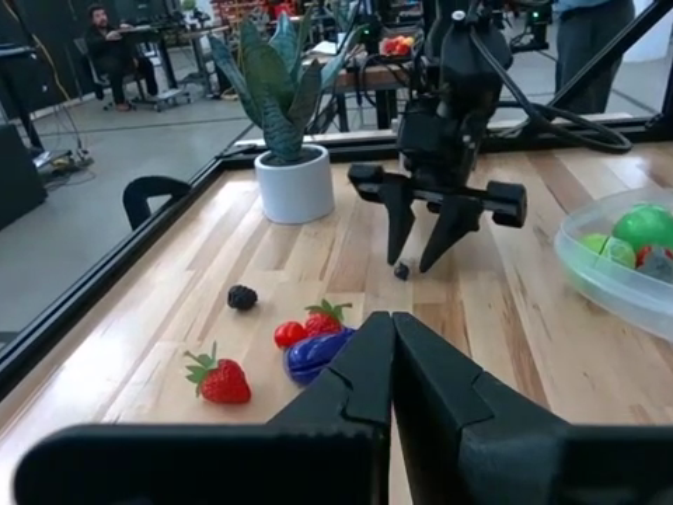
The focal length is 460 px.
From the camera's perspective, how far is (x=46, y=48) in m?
4.15

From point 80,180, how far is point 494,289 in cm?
412.0

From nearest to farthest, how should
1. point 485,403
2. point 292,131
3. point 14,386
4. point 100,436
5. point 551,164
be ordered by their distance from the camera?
1. point 100,436
2. point 485,403
3. point 14,386
4. point 292,131
5. point 551,164

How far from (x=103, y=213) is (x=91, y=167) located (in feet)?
3.80

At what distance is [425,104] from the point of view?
42.8cm

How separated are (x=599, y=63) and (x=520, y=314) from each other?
48.2 cm

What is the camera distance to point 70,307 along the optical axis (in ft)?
1.41

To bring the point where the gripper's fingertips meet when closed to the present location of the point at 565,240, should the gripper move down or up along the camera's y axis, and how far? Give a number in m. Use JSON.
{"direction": "up", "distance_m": 0.030}

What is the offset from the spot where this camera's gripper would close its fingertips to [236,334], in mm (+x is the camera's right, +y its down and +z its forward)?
(-98, 48, 272)

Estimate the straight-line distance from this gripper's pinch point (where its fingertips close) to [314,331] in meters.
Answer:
0.26

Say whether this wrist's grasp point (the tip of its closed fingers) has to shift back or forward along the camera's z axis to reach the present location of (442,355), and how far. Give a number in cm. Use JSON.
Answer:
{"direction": "back", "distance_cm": 3.0}

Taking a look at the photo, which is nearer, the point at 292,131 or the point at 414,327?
the point at 414,327

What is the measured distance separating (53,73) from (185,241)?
4619 millimetres

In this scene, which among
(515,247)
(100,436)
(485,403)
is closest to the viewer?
(100,436)

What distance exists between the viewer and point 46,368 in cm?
37.7

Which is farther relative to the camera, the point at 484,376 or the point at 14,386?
the point at 14,386

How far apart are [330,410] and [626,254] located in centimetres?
37.9

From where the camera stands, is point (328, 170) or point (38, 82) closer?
point (328, 170)

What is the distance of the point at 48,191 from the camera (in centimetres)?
365.1

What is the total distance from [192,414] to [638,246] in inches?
14.62

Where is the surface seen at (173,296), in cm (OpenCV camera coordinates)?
(-15.6, 4.2, 44.1)

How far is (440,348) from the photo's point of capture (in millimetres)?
83

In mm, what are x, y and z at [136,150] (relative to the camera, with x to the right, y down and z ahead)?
(-1822, -929, 4229)

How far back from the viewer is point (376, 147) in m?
0.77

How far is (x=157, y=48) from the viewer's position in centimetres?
485.3

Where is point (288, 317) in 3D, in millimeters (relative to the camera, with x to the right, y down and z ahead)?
(-41, 56, 391)

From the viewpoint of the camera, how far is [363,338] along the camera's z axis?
3.47 inches
